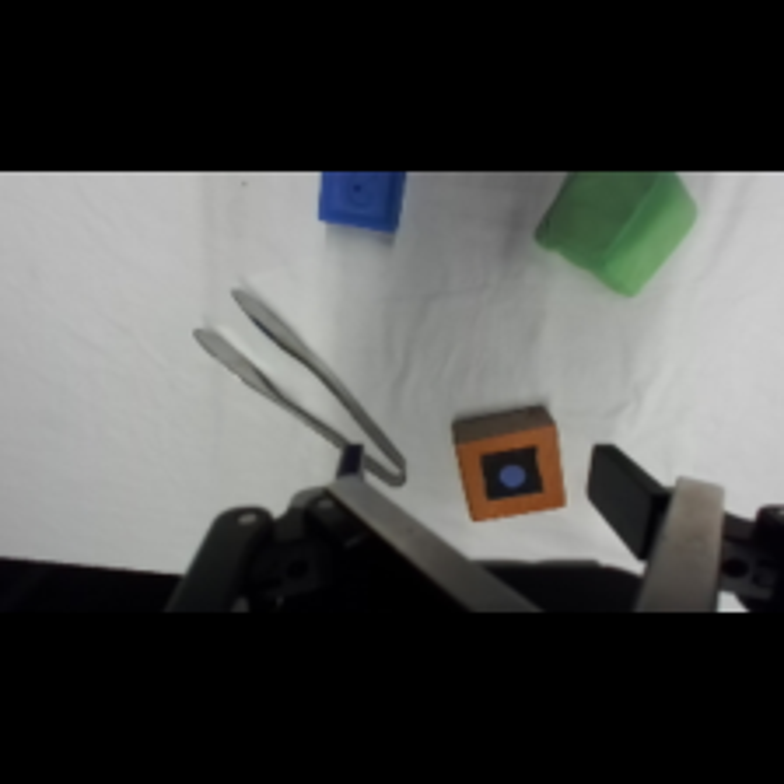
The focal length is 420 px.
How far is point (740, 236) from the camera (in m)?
0.34
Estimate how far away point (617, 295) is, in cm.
35.7
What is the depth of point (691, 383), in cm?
38.2
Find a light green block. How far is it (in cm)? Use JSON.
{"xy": [617, 225], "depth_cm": 30.2}
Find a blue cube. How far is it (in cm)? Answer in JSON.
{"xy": [362, 197], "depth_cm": 29.2}
